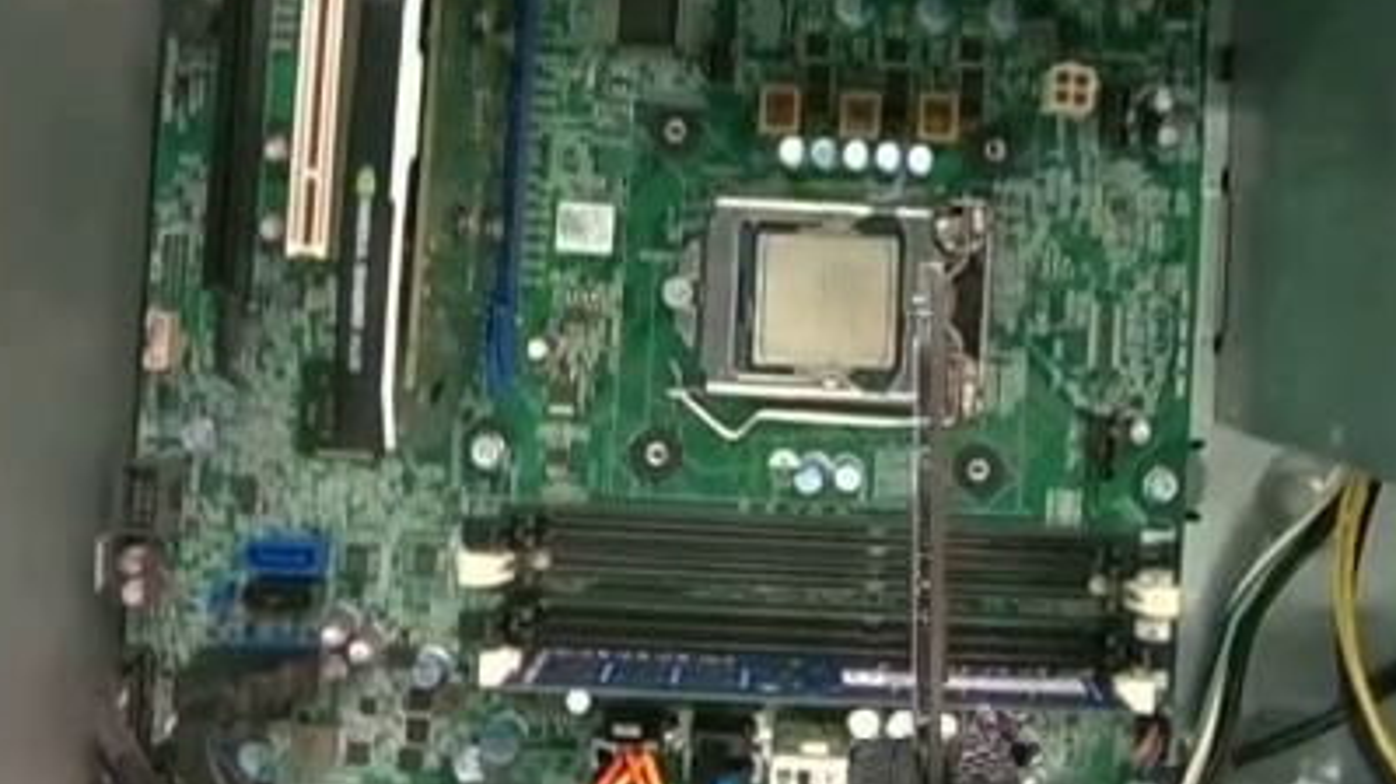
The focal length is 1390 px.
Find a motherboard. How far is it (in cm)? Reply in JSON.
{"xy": [596, 127], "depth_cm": 32.4}
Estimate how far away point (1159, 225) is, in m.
0.33
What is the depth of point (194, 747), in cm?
26.6
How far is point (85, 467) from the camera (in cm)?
30.1
